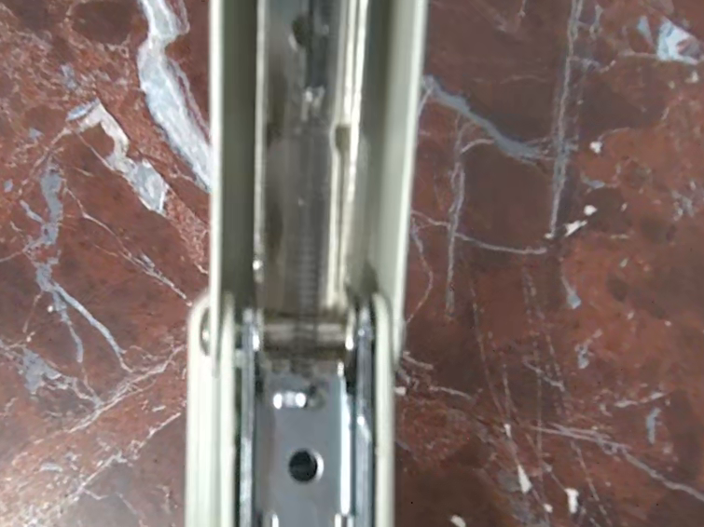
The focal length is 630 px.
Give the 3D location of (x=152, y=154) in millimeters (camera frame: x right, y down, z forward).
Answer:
(-53, -26, 165)

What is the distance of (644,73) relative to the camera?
17.3 cm

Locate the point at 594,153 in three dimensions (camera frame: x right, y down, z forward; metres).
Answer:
(0.058, -0.024, 0.167)

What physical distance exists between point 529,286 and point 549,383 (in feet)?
0.073

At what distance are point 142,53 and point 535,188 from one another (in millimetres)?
108

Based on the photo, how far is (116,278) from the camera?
0.509ft

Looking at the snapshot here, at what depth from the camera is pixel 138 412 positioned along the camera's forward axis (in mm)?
146

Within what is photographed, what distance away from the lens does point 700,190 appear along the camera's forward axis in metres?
0.164

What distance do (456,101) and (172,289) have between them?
0.084 meters

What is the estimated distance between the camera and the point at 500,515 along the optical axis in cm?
14.1

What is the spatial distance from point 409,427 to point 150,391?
6.3 centimetres

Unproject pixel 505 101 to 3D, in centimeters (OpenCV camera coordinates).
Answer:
(3.8, -3.7, 17.0)

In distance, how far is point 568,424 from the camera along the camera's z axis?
147mm

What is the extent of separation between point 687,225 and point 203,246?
0.385 ft

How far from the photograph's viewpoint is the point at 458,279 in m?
0.157

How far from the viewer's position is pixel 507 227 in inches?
6.32

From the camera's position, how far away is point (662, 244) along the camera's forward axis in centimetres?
16.0
